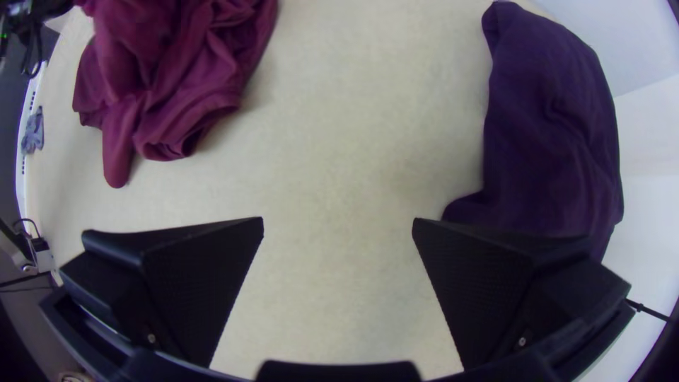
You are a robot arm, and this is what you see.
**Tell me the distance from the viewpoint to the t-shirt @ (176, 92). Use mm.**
Roughly 162mm from the viewpoint.

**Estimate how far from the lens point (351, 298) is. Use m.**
Around 0.179m.

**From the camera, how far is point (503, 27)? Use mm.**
Estimated at 150mm.

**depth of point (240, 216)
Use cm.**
The depth is 18.5cm.

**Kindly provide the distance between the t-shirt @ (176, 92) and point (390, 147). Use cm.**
Close to 18.1cm.

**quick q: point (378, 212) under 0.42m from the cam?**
Yes.

